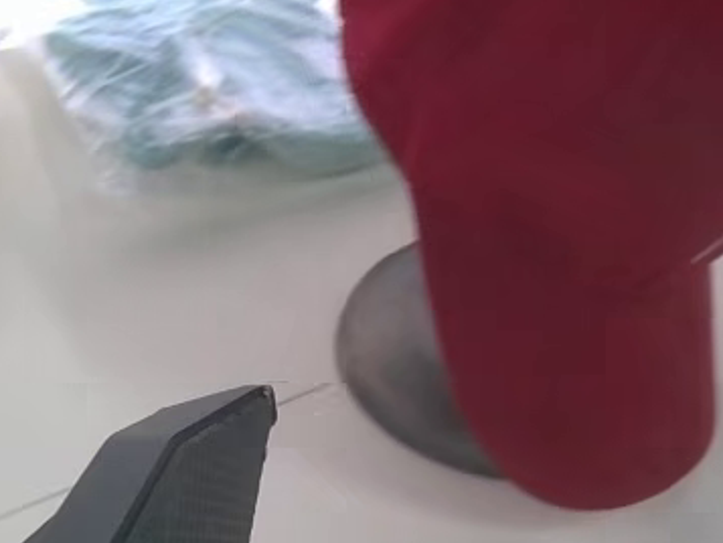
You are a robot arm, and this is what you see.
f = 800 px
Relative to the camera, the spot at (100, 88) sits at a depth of 44.4 centimeters.
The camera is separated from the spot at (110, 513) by 6.8 centimeters.
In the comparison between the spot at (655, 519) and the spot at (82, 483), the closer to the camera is the spot at (82, 483).
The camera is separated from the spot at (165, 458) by 7.5 centimeters.
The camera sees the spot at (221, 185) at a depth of 46.7 centimeters.
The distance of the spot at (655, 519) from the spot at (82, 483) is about 25.4 centimeters.
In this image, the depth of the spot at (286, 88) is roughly 44.4 centimeters.
